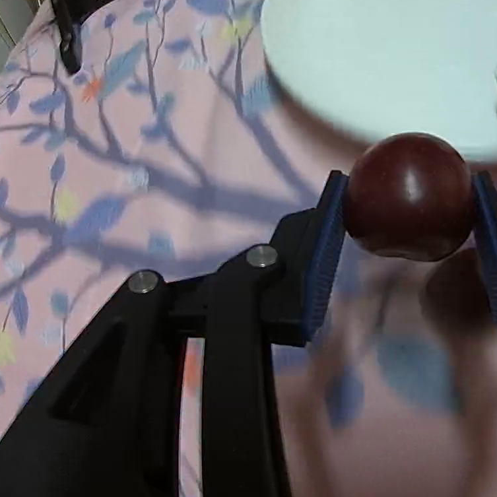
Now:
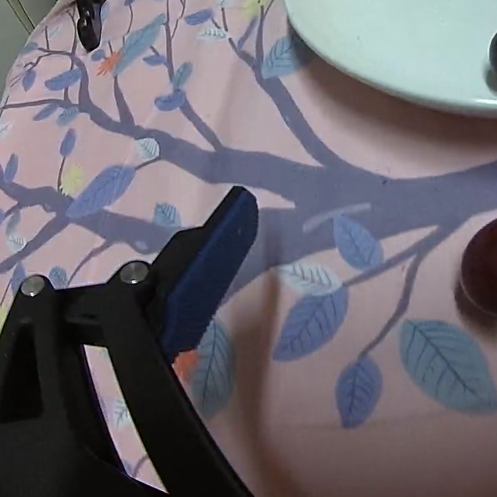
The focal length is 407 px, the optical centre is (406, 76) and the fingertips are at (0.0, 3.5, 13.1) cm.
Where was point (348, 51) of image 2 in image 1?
[324, 89]
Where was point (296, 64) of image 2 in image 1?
[274, 100]
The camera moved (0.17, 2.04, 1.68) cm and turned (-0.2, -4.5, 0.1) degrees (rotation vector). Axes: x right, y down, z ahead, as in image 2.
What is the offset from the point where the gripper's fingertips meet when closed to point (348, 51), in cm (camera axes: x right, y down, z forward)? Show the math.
Same point in image 1: (324, 89)
Lens distortion: small
Corrected for the turn = (324, 89) rotated by (0.2, 4.5, -0.1) degrees = (357, 88)
Shift in y = 88 - 51 = 37 px
Pixels from centre = 88 - 76 = 12 px
Depth = (focal length × move down - pixels from centre × move ahead) / shift = (407 × 2.04 - 12 × 1.68) / 37 = (830.28 - 20.16) / 37 = 810.12 / 37 = 21.9 cm
Right of the camera = (x - centre x) × depth / focal length = (348 - 406) × 21.9 / 407 = -3.1 cm
Down from the camera = (y - centre y) × depth / focal length = (51 - 76) × 21.9 / 407 = -1.3 cm
Offset = (right, down, depth) - fingertips = (-3.1, -1.3, 21.9) - (0.0, 3.5, 13.1) = (-3.1, -4.8, 8.8) cm
Between the fingers? no
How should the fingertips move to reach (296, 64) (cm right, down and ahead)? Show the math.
Same point in image 1: (274, 100)
Lens distortion: small
Corrected for the turn = (274, 100) rotated by (0.2, 4.5, -0.1) degrees = (309, 98)
Shift in y = 98 - 64 = 34 px
Pixels from centre = 98 - 76 = 22 px
Depth = (focal length × move down - pixels from centre × move ahead) / shift = (407 × 2.04 - 22 × 1.68) / 34 = (830.28 - 36.96) / 34 = 793.32 / 34 = 23.3 cm
Right of the camera ≈ -6.5 cm
Down from the camera ≈ -0.7 cm
Offset = (right, down, depth) - fingertips = (-6.5, -0.7, 23.3) - (0.0, 3.5, 13.1) = (-6.5, -4.2, 10.2) cm
Between the fingers? no
